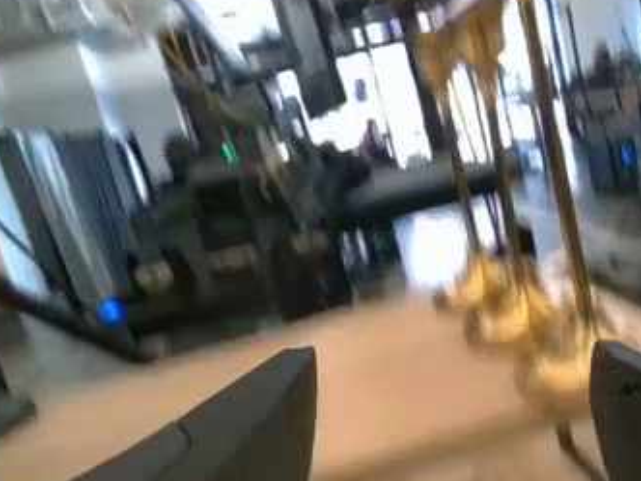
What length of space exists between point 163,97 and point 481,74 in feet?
16.492

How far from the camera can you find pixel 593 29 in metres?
4.654

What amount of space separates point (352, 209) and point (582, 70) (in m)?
4.378

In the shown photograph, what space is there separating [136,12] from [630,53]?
3680 millimetres

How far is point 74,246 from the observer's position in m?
5.557

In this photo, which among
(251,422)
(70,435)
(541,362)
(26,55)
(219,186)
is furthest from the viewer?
(26,55)

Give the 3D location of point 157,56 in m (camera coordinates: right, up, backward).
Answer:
(-1.220, 1.395, -5.014)

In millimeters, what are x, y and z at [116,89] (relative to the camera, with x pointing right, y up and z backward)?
(-1537, 1151, -5076)

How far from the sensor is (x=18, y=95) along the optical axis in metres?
5.094

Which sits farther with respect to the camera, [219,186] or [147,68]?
[147,68]

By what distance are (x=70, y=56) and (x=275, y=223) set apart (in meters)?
4.979

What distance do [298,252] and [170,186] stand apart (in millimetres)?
132

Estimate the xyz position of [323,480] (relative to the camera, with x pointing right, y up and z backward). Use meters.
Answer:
(0.002, -0.089, -0.231)

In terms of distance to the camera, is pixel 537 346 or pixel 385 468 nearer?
pixel 385 468

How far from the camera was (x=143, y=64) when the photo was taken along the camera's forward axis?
16.500 feet

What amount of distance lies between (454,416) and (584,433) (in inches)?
10.41

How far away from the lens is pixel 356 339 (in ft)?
1.226

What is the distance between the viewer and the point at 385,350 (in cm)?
33.9

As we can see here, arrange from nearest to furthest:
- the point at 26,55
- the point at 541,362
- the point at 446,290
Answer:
the point at 541,362
the point at 446,290
the point at 26,55

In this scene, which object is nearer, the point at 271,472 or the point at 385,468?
the point at 271,472

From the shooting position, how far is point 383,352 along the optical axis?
1.103 ft

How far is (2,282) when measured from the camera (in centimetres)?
73.4

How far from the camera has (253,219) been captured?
598 mm
